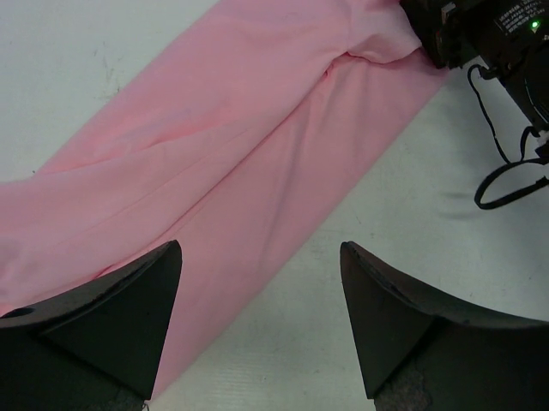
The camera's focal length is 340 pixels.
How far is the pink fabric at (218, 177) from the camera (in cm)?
30.5
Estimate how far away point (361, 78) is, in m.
0.341
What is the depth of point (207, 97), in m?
0.311
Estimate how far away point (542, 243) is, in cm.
34.7
